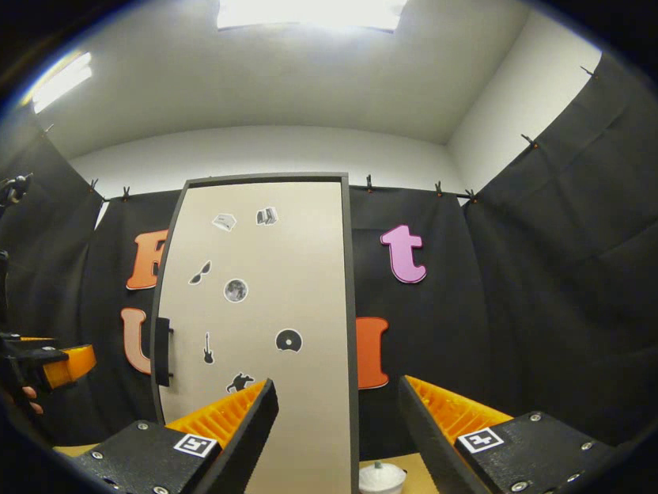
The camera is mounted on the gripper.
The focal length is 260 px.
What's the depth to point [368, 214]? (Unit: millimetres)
1226 millimetres.
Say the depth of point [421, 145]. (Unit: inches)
95 inches.
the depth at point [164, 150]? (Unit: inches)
73 inches.
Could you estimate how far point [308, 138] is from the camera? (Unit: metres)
2.19 metres.
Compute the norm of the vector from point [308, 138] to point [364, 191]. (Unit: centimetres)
129 centimetres.
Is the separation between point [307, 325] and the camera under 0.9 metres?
Yep.
